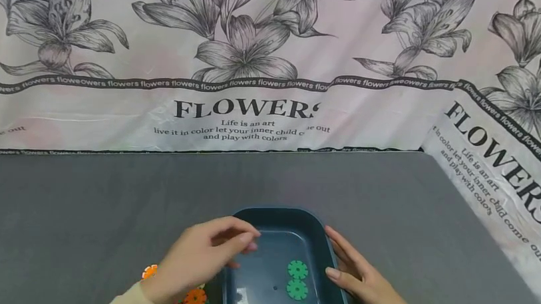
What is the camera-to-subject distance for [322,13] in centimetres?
52.3

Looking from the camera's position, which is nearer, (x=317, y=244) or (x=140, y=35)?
(x=140, y=35)

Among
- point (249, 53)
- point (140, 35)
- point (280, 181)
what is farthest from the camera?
point (280, 181)

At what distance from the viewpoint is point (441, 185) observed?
73.8 cm

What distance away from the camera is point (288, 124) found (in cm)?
67.9

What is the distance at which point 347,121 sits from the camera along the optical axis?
2.308ft

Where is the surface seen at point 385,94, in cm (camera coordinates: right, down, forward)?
(22.9, -12.9, 67.6)

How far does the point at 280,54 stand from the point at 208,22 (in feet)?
0.464

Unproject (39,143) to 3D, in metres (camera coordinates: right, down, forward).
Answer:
(-0.457, -0.017, 0.596)

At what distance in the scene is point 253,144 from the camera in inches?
27.89

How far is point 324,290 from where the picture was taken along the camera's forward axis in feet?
1.712

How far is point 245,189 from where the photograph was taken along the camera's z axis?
642 mm

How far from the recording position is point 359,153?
2.556 ft

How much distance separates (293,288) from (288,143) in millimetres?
322

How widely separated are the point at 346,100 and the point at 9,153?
0.700 m

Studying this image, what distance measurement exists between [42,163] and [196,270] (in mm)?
481

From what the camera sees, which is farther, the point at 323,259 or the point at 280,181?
the point at 280,181

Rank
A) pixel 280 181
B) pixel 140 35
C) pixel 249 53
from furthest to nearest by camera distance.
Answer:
pixel 280 181 → pixel 249 53 → pixel 140 35

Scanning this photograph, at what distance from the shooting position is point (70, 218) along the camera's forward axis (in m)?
0.540

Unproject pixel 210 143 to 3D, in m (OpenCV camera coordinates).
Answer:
(-0.129, -0.020, 0.686)

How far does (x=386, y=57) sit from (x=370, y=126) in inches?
7.13

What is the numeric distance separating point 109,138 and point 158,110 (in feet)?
0.409
